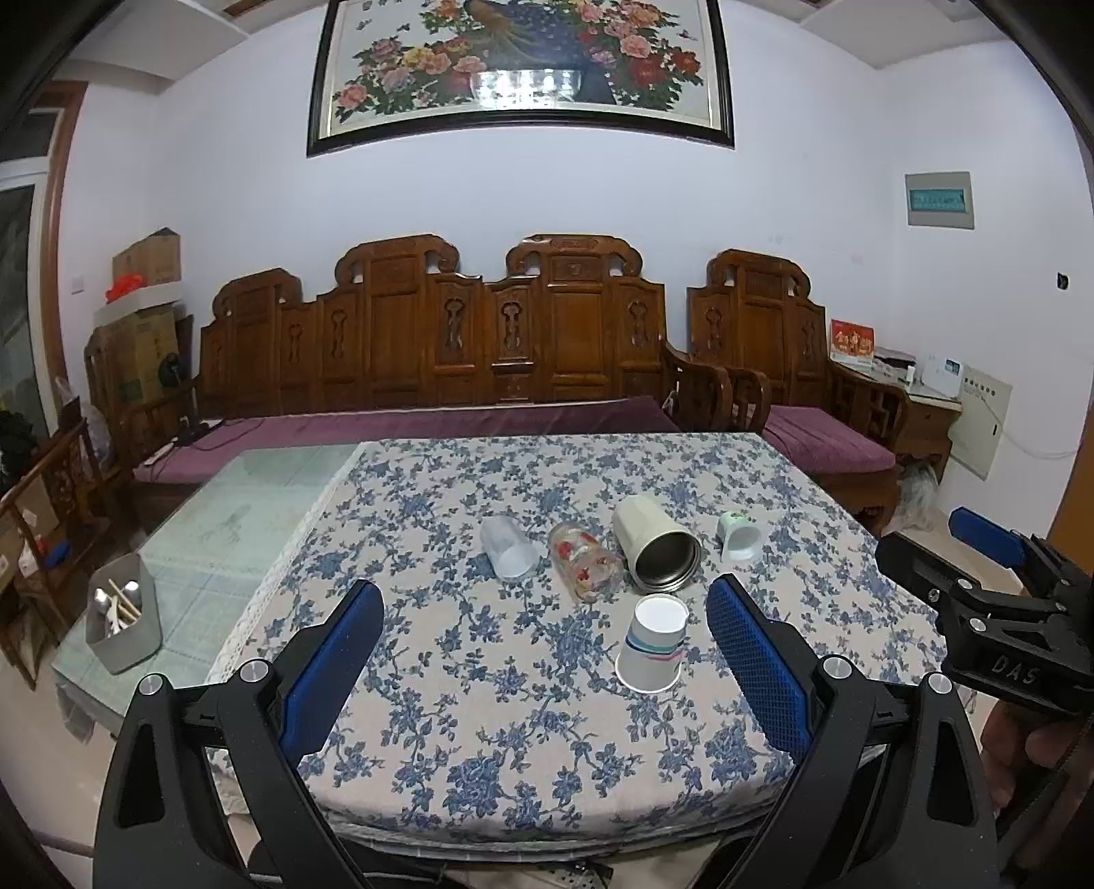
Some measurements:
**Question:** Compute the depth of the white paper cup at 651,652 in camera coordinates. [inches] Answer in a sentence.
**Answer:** Measured from the camera, the white paper cup at 651,652 is 13.8 in away.

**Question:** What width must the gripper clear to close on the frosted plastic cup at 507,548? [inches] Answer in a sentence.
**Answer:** The breadth of the frosted plastic cup at 507,548 is about 2.2 in.

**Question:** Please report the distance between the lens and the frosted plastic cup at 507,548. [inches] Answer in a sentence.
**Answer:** The camera sees the frosted plastic cup at 507,548 at a depth of 21.2 in.

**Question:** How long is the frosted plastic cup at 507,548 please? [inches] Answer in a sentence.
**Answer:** The object referred to as the frosted plastic cup at 507,548 is roughly 3.7 in long.

